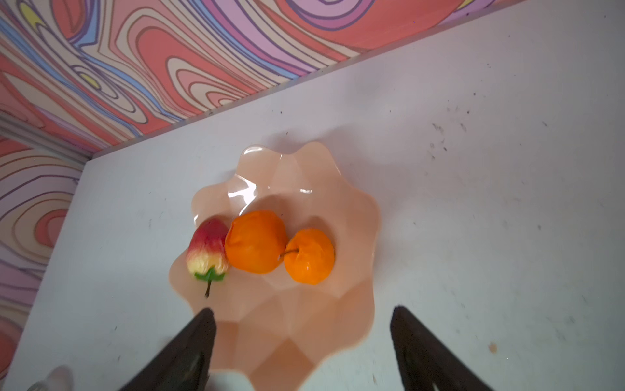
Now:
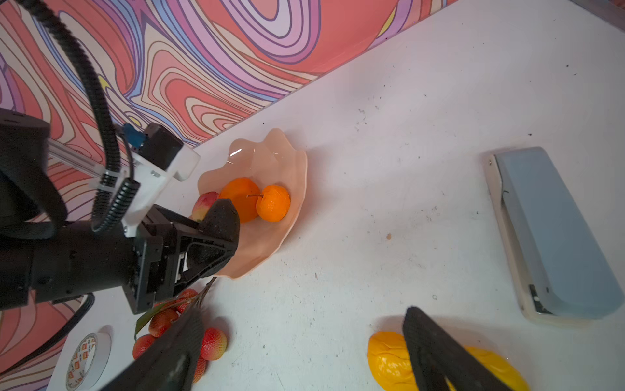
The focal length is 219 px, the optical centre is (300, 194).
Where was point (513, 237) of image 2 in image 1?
out of view
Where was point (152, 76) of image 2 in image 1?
[115, 18]
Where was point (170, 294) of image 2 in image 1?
out of view
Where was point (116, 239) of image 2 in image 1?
out of view
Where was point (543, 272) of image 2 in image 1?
out of view
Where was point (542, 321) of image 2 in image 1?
out of view
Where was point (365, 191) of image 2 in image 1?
[449, 261]
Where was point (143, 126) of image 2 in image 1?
[103, 89]
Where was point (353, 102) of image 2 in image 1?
[422, 109]
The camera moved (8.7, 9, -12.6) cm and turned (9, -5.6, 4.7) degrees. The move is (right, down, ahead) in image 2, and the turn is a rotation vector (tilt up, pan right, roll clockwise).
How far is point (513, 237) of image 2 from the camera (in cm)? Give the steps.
Same point in image 1: out of view, so can't triangulate
Depth ~ 21.3 cm
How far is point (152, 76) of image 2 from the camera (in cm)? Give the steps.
Same point in image 1: (115, 18)
Lens distortion: small, but non-square pixels can throw off triangulation
Depth ~ 53.3 cm
